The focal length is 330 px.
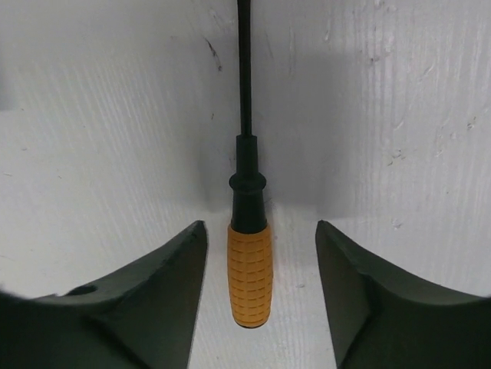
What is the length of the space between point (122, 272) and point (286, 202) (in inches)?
3.24

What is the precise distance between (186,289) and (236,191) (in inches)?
1.88

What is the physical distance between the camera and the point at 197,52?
0.422 feet

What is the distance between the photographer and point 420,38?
11.6cm

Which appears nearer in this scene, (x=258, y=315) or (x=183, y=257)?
(x=183, y=257)

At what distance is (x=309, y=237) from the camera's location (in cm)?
15.9

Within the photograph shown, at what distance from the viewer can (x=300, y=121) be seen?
5.33 inches

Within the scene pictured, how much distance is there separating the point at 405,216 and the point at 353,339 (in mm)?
80

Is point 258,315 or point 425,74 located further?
point 258,315

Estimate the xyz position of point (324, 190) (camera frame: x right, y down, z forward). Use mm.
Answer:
(36, 2, 148)

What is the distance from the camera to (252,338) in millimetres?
197

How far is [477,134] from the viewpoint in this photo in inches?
5.04

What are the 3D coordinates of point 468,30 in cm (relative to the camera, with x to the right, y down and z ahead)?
(8.0, -5.5, 11.3)

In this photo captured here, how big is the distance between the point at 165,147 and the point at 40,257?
4.09 inches

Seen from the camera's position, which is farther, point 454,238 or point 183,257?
point 454,238

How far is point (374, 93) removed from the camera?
12.6cm

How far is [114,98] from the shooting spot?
0.465ft

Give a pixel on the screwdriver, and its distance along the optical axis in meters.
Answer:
[251, 273], 0.149 meters
